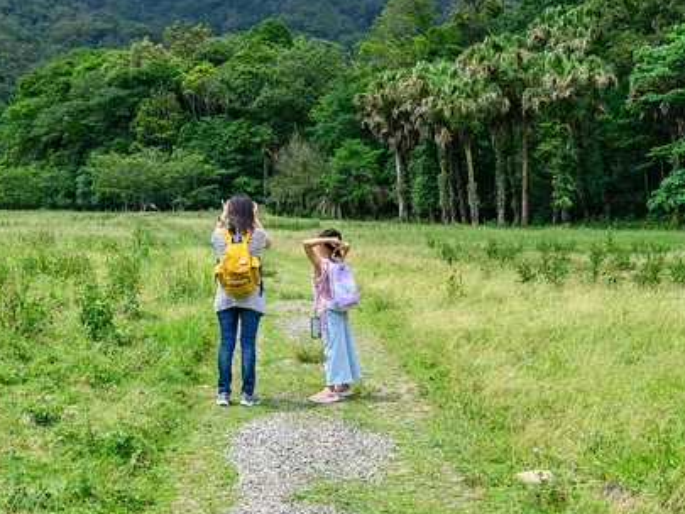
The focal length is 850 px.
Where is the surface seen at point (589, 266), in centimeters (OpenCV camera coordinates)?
(619, 13, 2255)

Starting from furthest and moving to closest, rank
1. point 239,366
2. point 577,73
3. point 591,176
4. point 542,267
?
point 591,176, point 577,73, point 542,267, point 239,366

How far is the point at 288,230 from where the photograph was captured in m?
42.3

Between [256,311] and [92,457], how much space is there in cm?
251

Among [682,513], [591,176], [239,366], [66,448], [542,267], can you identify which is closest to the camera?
[682,513]

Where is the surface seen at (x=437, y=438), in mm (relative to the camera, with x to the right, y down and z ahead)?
(750, 1464, 7385)

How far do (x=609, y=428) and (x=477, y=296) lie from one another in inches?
342

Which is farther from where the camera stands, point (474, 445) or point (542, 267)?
point (542, 267)

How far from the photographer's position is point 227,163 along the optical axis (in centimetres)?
7347

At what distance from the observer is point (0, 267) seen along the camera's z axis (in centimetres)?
1444

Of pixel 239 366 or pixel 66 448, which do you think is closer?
pixel 66 448

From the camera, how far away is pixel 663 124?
166 ft

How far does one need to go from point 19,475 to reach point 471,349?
242 inches

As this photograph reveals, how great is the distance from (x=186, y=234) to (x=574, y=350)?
26162 mm

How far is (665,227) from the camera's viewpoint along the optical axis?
46.4 meters

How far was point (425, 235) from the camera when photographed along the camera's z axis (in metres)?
38.3

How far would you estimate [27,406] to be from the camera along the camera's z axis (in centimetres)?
776

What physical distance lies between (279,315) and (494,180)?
1861 inches

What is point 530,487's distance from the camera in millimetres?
5983

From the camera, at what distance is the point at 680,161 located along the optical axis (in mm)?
52488

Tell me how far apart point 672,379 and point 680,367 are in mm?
626

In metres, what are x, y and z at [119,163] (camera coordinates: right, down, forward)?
(-17.87, -7.51, 66.12)

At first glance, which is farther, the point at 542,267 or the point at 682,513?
the point at 542,267
